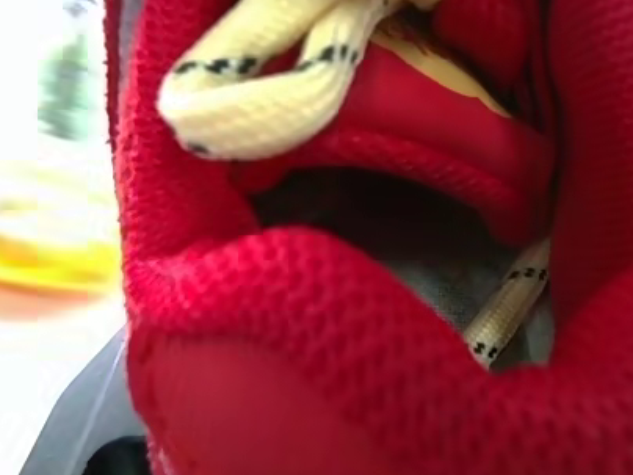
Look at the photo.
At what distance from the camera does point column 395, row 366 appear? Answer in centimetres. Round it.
~6cm

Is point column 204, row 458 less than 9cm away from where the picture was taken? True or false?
True

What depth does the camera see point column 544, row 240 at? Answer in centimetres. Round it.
~7cm

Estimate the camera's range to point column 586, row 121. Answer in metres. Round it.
~0.06m

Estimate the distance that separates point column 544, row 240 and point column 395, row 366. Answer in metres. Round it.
~0.03m

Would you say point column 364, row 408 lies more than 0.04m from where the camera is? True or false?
True

